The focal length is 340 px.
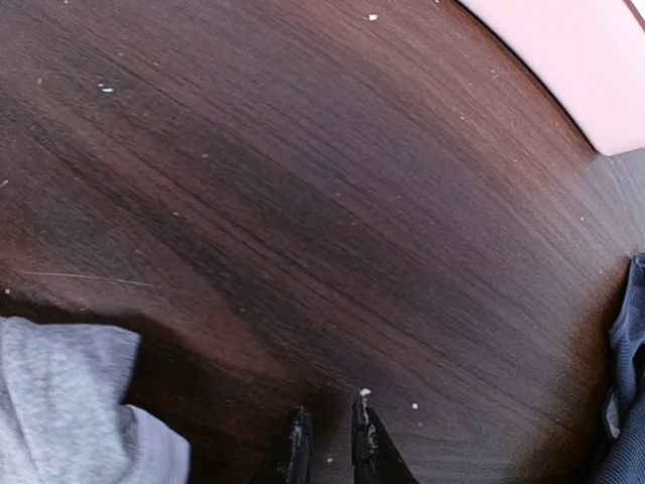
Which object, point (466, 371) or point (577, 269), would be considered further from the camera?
point (577, 269)

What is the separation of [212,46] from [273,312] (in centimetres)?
9.3

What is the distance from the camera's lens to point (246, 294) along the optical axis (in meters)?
0.10

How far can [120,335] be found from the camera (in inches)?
3.15

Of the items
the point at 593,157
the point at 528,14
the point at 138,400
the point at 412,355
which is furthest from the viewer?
the point at 593,157

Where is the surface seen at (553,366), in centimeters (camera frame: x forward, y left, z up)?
(13.8, -11.3, -6.3)

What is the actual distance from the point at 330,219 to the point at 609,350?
0.20m

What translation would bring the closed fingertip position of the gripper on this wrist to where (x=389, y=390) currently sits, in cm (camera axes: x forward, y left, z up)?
(1.4, -1.9, 0.4)

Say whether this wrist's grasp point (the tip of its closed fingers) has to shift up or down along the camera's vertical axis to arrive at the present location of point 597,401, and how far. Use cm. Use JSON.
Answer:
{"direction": "down", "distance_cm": 4.8}

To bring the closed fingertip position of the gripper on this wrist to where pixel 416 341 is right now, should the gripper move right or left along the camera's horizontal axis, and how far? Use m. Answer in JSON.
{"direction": "right", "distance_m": 0.029}

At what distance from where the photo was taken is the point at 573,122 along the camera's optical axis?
17.9cm

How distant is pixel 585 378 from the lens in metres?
0.15

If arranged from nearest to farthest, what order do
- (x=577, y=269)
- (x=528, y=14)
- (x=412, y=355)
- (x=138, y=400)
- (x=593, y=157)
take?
(x=138, y=400) < (x=412, y=355) < (x=528, y=14) < (x=577, y=269) < (x=593, y=157)

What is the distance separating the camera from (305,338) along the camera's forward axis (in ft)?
0.33

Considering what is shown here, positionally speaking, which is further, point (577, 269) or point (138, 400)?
point (577, 269)

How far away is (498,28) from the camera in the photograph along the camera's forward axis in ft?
0.50

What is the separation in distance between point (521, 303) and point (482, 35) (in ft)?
0.48

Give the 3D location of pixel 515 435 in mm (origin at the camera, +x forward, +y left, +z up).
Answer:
(124, -87, -90)

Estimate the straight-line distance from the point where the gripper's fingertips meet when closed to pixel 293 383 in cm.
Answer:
1.7

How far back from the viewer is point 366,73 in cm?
12.3

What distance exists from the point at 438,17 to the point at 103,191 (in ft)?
0.56

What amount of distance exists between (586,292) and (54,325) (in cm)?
23.9

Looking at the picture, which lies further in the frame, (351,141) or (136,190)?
(351,141)

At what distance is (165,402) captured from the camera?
82mm

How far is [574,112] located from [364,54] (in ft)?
0.48

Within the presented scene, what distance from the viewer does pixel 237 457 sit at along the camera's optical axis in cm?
8.6

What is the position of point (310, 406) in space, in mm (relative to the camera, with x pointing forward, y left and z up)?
(97, 5, -51)
